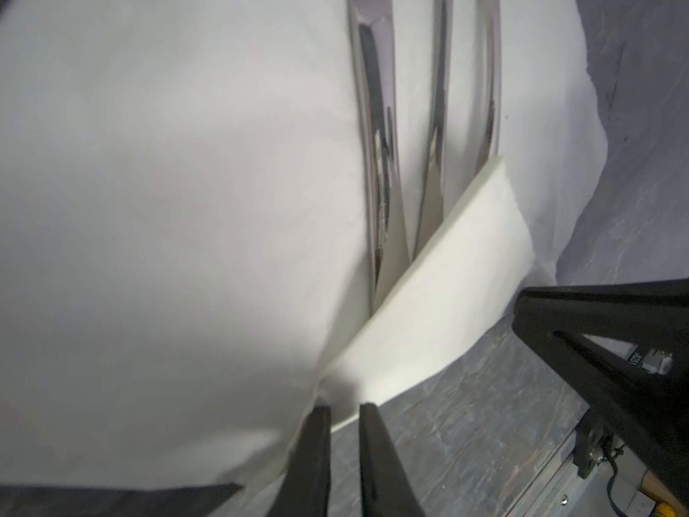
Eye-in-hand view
Let me know the depth of the utensils at <373, 133>.
Answer:
About 8.2cm.
Let me know the depth of the paper napkin at <118, 202>.
Answer:
About 5.6cm.
Let me know the depth of point <236, 216>.
Answer:
About 6.8cm.
Let me know the depth of point <144, 464>.
Answer:
About 6.9cm.
Let me know the depth of point <316, 195>.
Answer:
About 7.7cm.
Let me know the depth of point <497, 486>.
Answer:
About 19.6cm.
